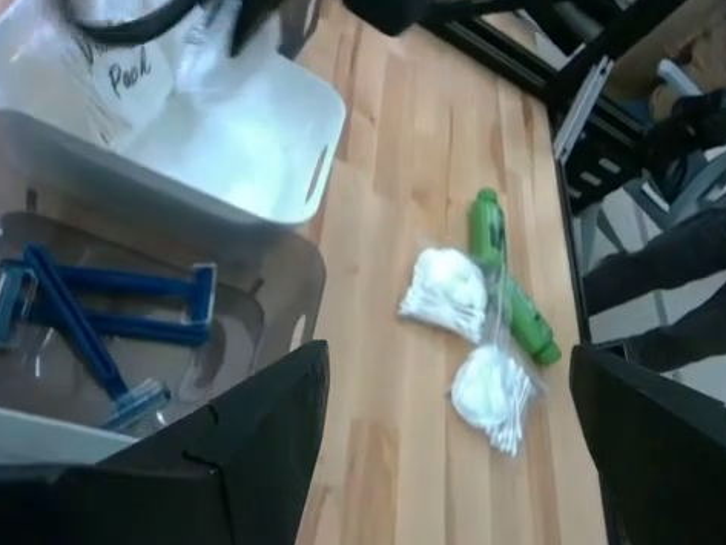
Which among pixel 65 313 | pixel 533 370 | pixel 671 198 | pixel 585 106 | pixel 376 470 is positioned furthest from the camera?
pixel 671 198

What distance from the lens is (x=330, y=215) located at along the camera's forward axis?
0.444 m

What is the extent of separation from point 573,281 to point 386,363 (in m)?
0.298

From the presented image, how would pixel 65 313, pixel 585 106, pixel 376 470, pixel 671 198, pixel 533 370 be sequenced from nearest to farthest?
pixel 65 313 → pixel 376 470 → pixel 533 370 → pixel 585 106 → pixel 671 198

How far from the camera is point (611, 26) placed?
633 mm

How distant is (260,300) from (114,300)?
0.095 metres

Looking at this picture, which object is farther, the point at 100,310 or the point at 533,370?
the point at 533,370

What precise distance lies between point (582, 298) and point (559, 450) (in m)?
0.198

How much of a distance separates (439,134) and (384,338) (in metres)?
0.274

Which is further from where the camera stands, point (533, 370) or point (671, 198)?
point (671, 198)

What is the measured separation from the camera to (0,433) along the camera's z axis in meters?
0.250

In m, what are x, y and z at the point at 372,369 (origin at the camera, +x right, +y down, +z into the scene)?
(0.008, 0.077, 0.398)

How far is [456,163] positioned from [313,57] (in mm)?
191

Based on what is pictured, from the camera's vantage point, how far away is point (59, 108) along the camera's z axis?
311 millimetres

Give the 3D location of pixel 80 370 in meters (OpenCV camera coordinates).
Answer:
(-0.163, 0.057, 0.301)

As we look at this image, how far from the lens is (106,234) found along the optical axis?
0.339 meters

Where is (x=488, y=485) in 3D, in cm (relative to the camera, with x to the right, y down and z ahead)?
(10.5, 17.8, 40.4)

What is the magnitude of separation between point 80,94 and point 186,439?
0.326 meters

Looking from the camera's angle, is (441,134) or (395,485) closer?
(395,485)

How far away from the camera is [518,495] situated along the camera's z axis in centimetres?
41.4

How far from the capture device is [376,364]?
1.321ft

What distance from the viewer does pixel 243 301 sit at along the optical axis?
1.207 ft

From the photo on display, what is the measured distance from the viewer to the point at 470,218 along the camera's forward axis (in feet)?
1.752
